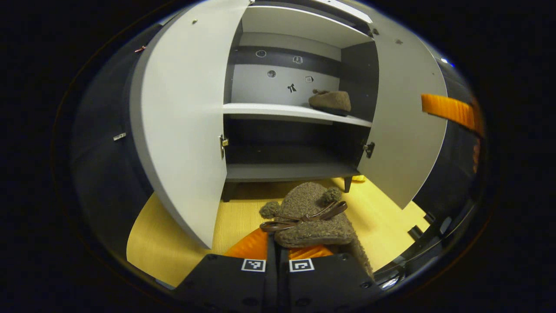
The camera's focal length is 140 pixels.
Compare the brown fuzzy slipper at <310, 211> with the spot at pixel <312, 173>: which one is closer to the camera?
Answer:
brown fuzzy slipper at <310, 211>
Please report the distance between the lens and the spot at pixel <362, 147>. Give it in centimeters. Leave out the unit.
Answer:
43.2
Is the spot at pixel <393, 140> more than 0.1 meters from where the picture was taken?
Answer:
Yes
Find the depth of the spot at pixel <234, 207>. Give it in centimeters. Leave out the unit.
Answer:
40.4
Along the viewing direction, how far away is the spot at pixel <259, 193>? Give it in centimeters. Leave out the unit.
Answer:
47.7
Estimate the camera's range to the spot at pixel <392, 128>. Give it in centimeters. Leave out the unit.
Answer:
29.3
